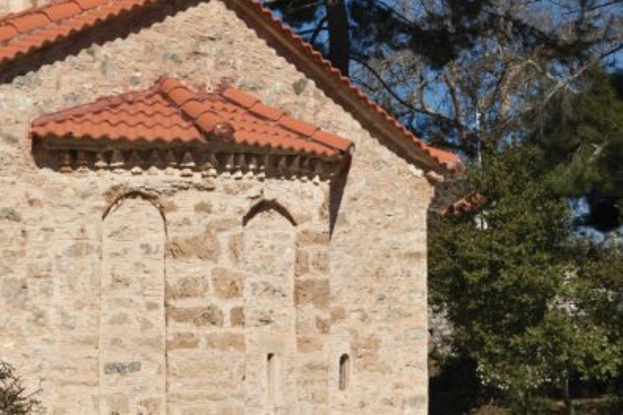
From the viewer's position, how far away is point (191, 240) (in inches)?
373

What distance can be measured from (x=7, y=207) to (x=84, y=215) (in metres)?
0.60

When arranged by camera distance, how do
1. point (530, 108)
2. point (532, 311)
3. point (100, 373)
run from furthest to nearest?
point (530, 108) → point (532, 311) → point (100, 373)

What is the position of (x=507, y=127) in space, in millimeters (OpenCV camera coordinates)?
(3960, -1648, 25491)

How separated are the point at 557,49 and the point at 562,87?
1.27m

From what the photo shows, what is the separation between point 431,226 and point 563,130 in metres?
2.76

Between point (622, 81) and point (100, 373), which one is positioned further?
point (622, 81)

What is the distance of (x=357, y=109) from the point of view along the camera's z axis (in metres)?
11.7

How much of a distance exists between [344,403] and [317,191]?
217 cm

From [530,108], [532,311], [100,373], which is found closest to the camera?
[100,373]

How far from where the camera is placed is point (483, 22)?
22.6m

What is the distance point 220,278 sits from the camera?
9.54 meters

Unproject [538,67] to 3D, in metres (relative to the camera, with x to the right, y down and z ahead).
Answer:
(4.04, -2.52, 22.38)

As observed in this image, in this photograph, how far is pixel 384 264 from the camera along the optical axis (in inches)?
470

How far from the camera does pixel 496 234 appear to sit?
18.2m

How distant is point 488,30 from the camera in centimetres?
2262

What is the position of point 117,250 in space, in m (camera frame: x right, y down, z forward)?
(-1.49, 0.33, 9.48)

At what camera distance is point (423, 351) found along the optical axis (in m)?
12.1

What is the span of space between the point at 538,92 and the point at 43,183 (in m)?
16.5

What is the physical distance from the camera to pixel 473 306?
718 inches

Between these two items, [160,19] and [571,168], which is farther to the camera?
[571,168]

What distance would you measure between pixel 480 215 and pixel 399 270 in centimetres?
681
